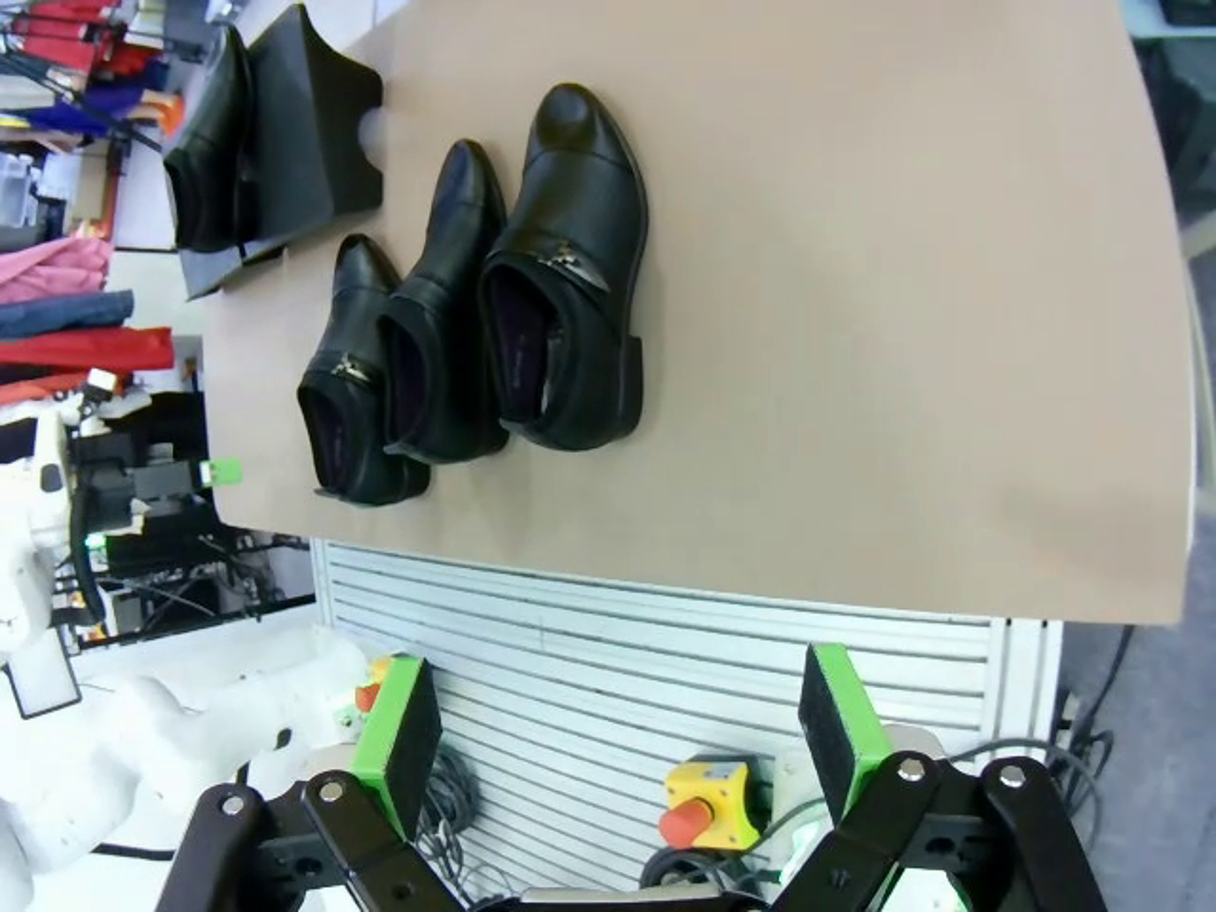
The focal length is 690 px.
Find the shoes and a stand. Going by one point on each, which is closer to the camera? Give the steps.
Shoes: pixel (561, 284), depth ≈ 41.2 cm
Stand: pixel (314, 116), depth ≈ 57.4 cm
Depths: 41.2 < 57.4
Closer to the camera: shoes
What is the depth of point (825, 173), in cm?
38.2
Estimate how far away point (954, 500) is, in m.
0.360
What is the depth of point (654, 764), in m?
0.681
